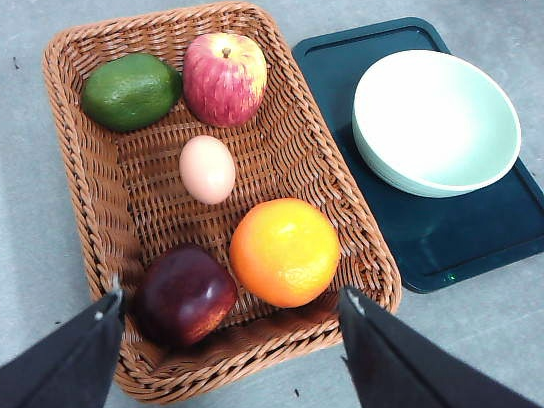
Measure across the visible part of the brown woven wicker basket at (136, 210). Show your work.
Real size ≈ 19.6 cm
Opposite edges: (78, 227), (338, 152)
Size in the image = √((338 − 78)² + (227 − 152)²) = 271 px
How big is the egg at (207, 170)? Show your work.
Real size ≈ 5.5 cm
Opposite edges: (207, 135), (207, 203)
Size in the image = 203 − 135 = 68 px
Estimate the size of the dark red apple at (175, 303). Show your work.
Real size ≈ 6.4 cm
Opposite edges: (146, 335), (215, 261)
Size in the image = √((215 − 146)² + (335 − 261)²) = 101 px
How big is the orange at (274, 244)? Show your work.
Real size ≈ 7.3 cm
Opposite edges: (241, 222), (330, 281)
Size in the image = √((330 − 241)² + (281 − 222)²) = 107 px
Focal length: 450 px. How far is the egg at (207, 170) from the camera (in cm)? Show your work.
Depth = focal length × real size / size in the image = 450 × 5.5 / 68 = 36.4 cm
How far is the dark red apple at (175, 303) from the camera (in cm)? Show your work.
Depth = focal length × real size / size in the image = 450 × 6.4 / 101 = 28.5 cm
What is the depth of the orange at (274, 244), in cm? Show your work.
Depth = focal length × real size / size in the image = 450 × 7.3 / 107 = 30.7 cm
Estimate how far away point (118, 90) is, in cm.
35.5
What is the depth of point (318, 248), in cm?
30.3
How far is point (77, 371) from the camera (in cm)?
9.3
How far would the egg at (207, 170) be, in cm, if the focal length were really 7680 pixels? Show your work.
Depth = focal length × real size / size in the image = 7680 × 5.5 / 68 = 621.2 cm
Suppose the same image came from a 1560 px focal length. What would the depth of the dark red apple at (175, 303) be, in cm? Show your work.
Depth = focal length × real size / size in the image = 1560 × 6.4 / 101 = 98.9 cm
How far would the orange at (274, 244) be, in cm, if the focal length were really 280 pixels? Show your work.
Depth = focal length × real size / size in the image = 280 × 7.3 / 107 = 19.1 cm
